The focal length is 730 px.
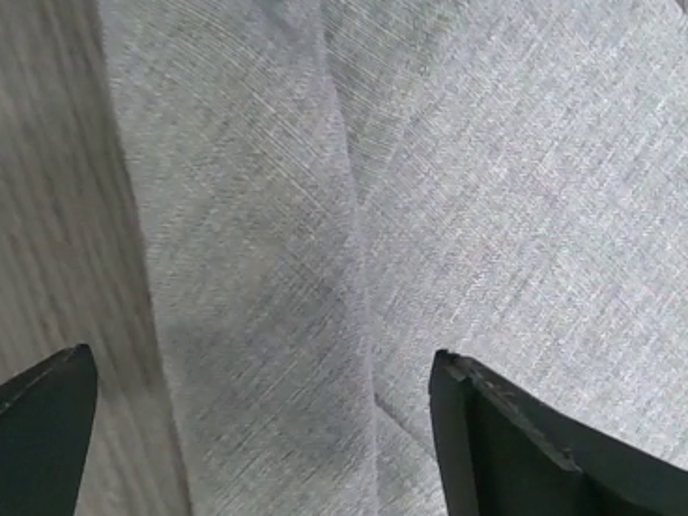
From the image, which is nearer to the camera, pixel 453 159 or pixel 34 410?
pixel 34 410

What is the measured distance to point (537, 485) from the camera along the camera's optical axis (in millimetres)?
97

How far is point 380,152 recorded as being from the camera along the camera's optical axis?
0.202 meters

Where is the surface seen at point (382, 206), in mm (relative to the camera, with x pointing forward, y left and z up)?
(205, -10, 14)

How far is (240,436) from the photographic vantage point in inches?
6.52

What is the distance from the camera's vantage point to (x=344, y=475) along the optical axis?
0.548ft

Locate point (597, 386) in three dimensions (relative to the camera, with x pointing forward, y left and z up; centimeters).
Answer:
(24.7, -8.3, -4.2)

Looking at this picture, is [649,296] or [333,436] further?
[649,296]

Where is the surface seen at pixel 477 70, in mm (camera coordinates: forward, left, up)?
(212, -37, 53)

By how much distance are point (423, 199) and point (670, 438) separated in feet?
0.433

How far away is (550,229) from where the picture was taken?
0.756ft

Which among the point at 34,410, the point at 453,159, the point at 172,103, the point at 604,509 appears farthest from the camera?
the point at 453,159

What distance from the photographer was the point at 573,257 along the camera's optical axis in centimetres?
23.5

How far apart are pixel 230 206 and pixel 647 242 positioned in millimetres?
150

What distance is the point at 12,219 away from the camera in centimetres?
16.5

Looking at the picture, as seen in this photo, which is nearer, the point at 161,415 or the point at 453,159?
the point at 161,415

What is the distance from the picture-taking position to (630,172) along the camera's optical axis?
0.788 ft

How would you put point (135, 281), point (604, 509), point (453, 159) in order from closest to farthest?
point (604, 509), point (135, 281), point (453, 159)

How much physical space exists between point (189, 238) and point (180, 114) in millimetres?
27

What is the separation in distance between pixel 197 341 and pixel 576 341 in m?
0.132

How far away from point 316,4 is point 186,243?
69mm

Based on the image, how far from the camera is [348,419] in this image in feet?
0.548
